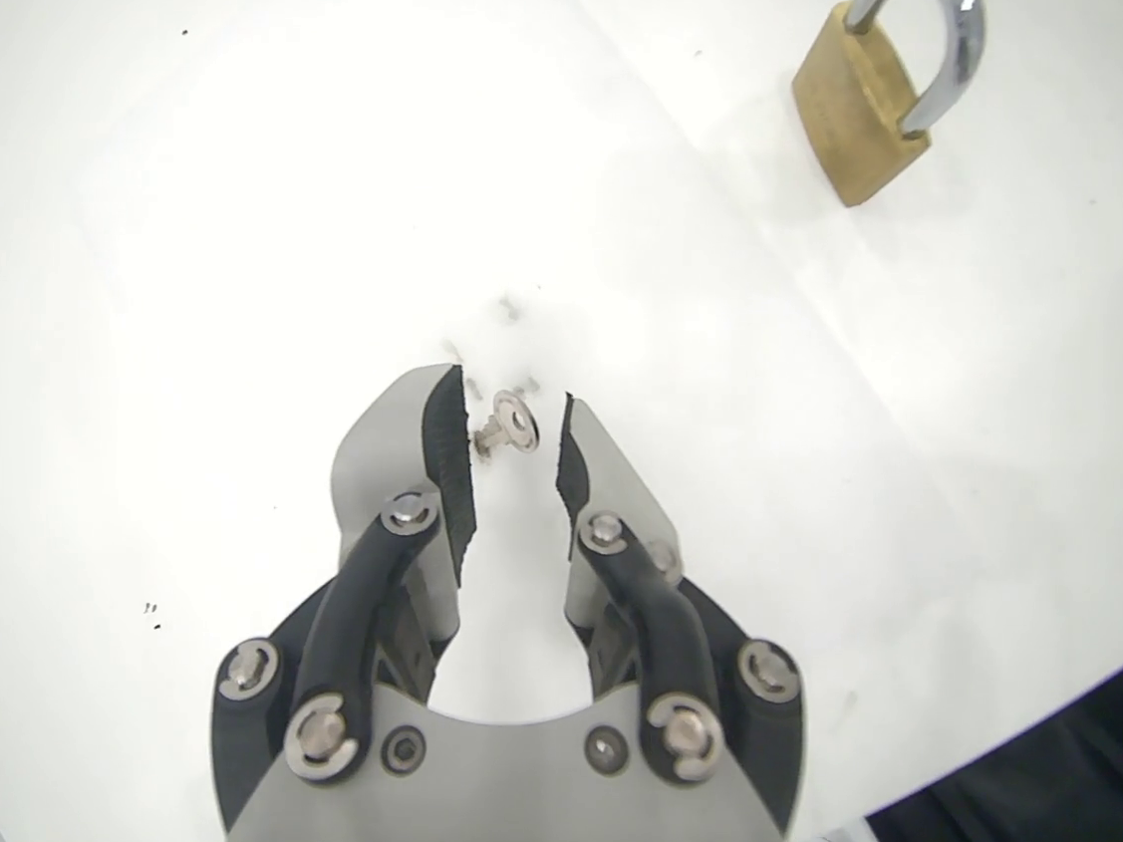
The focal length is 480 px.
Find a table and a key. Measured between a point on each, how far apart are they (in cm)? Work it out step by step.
Table: pixel (165, 180), depth ≈ 18.4 cm
Key: pixel (507, 422), depth ≈ 15.6 cm
Gap in the image plane ≈ 16.9 cm
Depth gap = 18.4 − 15.6 = 2.8 cm
Straight-line distance = √(gap in the image plane² + depth gap²) = √(16.9² + 2.8²) = 17.1 cm
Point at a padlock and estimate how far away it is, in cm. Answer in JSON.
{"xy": [865, 112], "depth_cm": 12.0}
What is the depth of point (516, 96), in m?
0.161
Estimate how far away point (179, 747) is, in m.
0.185
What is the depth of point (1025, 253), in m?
0.137
